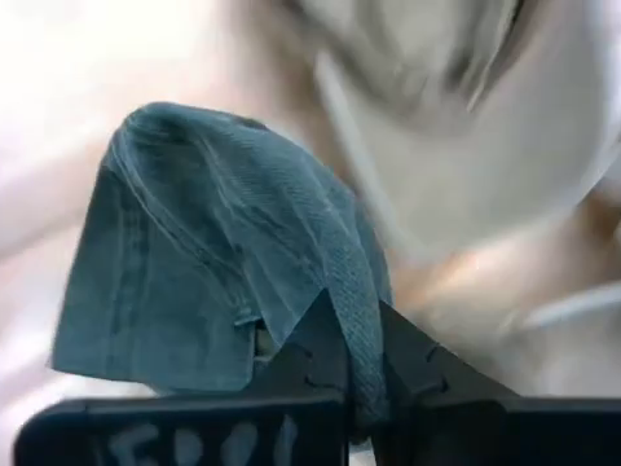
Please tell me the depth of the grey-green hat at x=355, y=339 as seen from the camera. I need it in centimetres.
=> 8.0 cm, roughly.
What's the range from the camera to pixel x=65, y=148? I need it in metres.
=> The depth is 0.217 m.
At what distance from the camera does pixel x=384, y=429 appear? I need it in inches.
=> Close to 2.9 in.
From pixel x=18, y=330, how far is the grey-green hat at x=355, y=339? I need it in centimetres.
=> They're about 21.8 cm apart.
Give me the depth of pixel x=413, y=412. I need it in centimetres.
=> That's 6.1 cm.
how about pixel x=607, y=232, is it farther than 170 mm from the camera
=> yes
